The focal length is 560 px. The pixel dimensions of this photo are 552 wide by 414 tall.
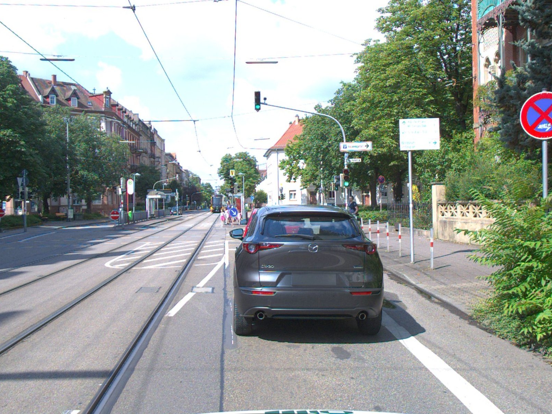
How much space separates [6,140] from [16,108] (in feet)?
12.8

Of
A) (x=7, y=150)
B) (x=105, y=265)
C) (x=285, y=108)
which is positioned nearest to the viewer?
(x=105, y=265)

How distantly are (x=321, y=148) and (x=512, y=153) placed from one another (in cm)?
2768

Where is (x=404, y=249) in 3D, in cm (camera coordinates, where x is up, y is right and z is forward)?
(-128, 407, 1757)

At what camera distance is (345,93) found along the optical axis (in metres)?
43.4

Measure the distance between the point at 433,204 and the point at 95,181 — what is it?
55703 millimetres

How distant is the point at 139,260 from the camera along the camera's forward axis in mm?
15914

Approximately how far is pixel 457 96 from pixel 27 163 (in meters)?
34.1

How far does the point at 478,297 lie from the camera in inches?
366

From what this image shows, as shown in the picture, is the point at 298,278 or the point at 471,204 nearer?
the point at 298,278

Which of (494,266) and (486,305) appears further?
(486,305)

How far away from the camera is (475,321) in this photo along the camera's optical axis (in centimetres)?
792

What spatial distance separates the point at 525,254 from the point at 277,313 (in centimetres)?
310

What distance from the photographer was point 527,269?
6520mm

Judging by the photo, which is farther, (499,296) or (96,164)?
(96,164)

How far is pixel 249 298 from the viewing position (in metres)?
6.08

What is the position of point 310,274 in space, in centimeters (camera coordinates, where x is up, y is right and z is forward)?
(-72, 38, 621)

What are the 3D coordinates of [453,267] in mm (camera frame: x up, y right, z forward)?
(-1318, 4050, 12698)

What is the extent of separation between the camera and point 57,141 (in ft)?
183

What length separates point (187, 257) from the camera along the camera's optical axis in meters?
16.3

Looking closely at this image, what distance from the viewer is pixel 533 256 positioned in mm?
6674

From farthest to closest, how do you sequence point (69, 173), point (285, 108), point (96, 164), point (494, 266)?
point (96, 164) > point (69, 173) > point (285, 108) > point (494, 266)

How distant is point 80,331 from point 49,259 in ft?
35.7
